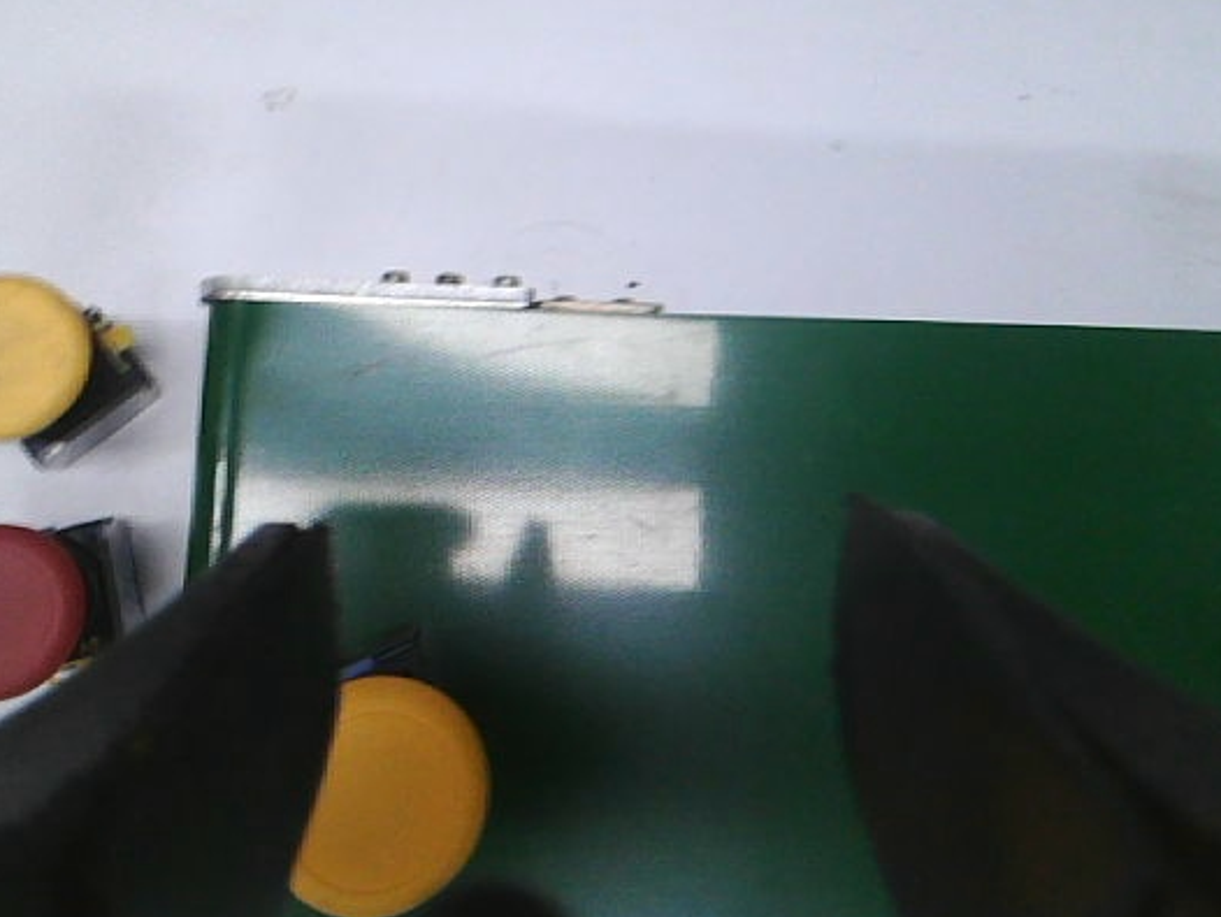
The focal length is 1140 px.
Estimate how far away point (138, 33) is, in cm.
34.4
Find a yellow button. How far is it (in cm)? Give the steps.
Location: (5, 344)
Opposite edges: (3, 277), (3, 437)
Apparent span = 437 - 277 = 160 px
Physical span ≈ 3.6 cm
Depth = focal length * physical span / apparent span = 1140 * 3.6 / 160 = 25.6 cm
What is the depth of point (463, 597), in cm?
26.7
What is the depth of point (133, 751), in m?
0.075
